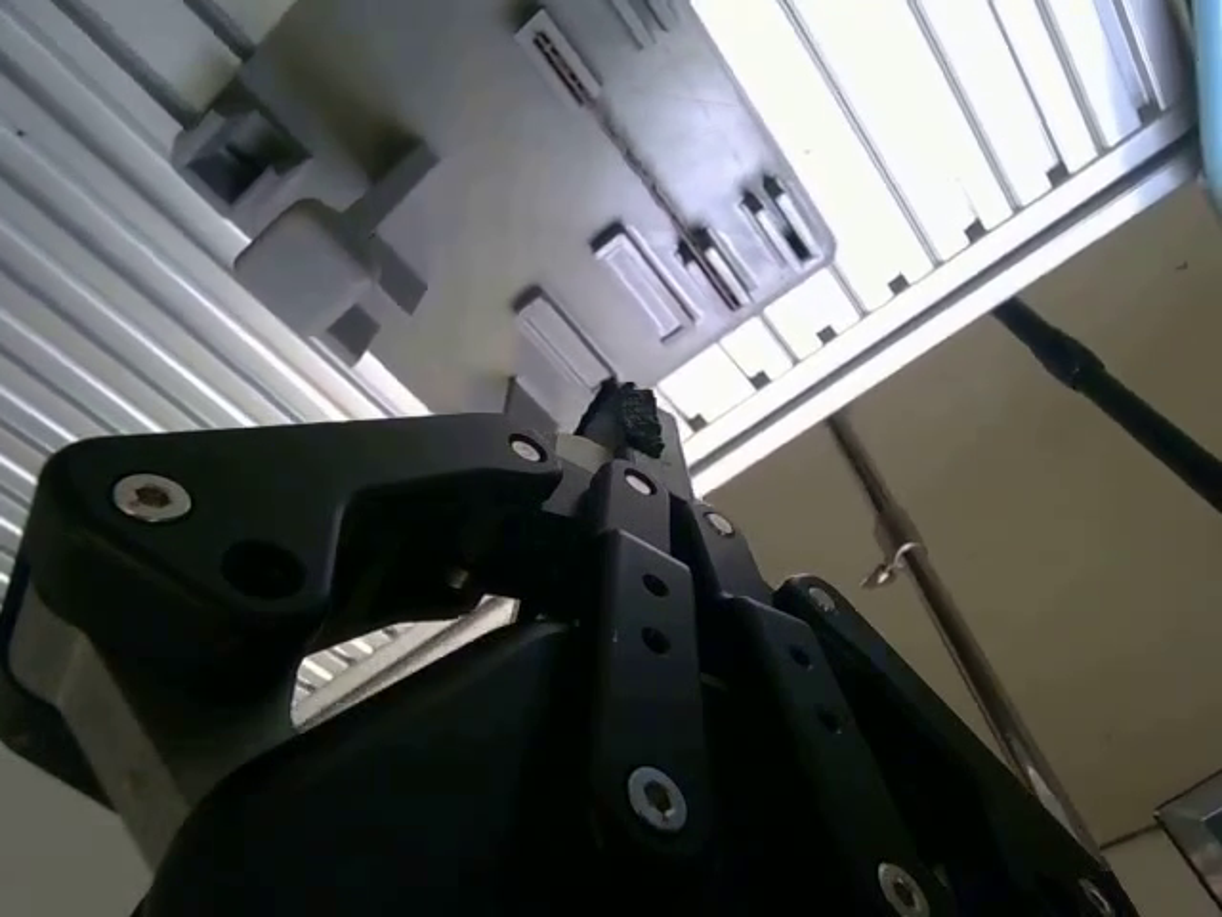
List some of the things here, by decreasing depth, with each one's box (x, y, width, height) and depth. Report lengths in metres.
1. black pole: [995, 298, 227, 214], 0.638 m
2. brown metal pole: [829, 415, 273, 447], 0.402 m
3. silver metal frame: [684, 103, 515, 390], 0.336 m
4. gray plastic panel: [246, 0, 586, 409], 0.327 m

